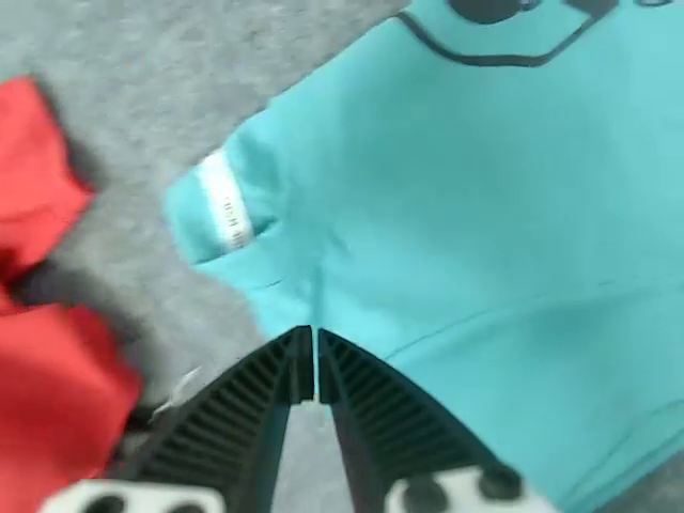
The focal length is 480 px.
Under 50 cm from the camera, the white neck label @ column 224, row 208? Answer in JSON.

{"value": true}

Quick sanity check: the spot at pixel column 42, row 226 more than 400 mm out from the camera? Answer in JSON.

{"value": false}

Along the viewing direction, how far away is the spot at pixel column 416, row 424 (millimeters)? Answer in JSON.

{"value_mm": 92}

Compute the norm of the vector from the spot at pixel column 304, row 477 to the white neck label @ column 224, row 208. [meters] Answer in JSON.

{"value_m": 0.123}

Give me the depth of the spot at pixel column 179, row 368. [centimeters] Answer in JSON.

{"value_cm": 22.4}

